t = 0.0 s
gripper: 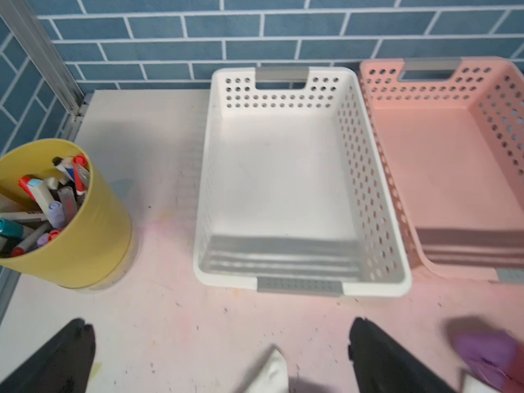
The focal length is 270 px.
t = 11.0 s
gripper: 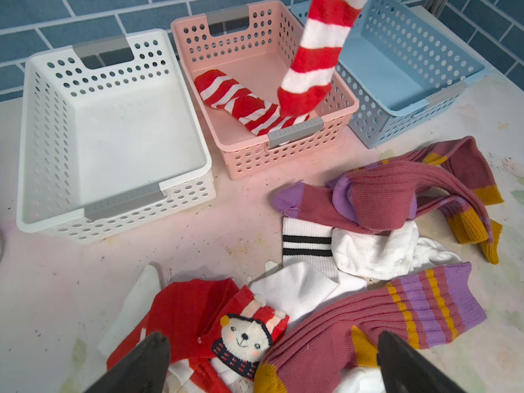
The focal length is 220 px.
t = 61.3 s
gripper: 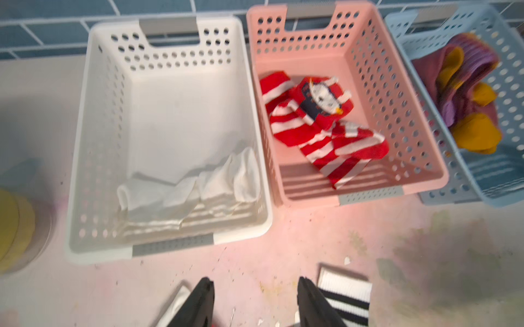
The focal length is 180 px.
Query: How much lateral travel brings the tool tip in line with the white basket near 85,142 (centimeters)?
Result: Left: 20.2 cm.
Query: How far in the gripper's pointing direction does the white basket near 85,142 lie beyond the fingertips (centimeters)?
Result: Approximately 14.9 cm.
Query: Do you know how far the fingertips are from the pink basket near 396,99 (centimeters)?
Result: Approximately 31.5 cm.
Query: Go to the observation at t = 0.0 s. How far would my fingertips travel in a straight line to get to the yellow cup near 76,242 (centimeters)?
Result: Approximately 19.7 cm.
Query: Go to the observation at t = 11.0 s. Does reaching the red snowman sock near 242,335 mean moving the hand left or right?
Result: Left.
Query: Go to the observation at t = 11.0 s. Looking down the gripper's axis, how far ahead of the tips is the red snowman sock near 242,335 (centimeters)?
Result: Approximately 9.6 cm.
